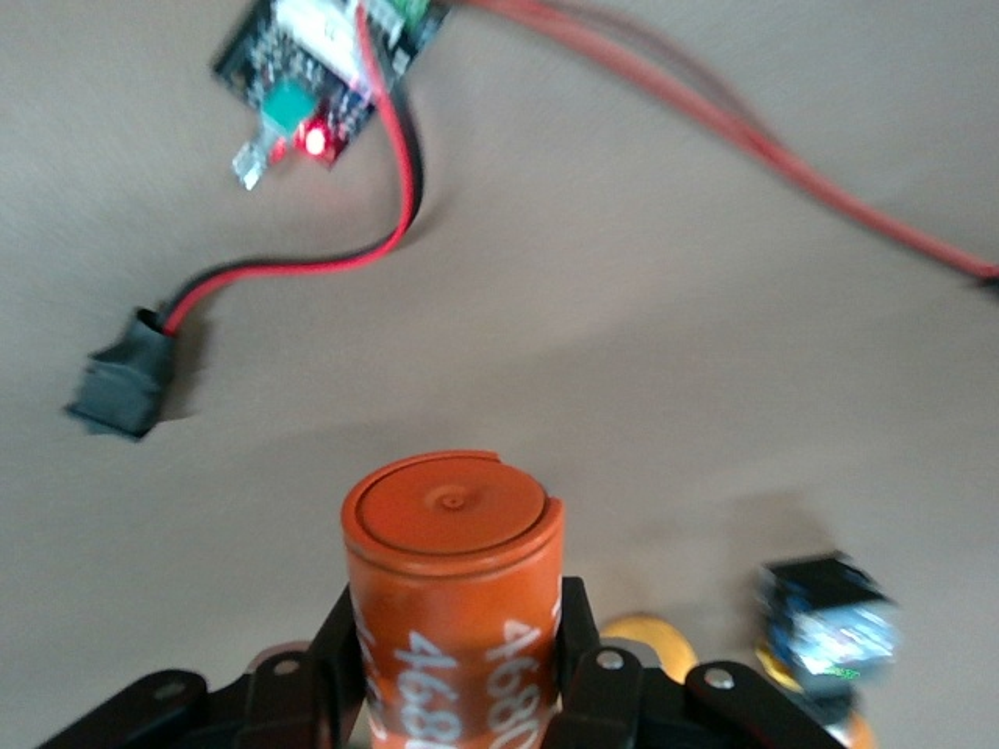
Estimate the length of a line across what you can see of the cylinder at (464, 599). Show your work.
True size ~ 4.0 cm
Opposite edges: (351, 599), (561, 599)
Size in pixels = 561 - 351 = 210 px
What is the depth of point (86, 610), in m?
0.21
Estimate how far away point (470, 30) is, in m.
0.15
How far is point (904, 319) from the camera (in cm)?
19.7
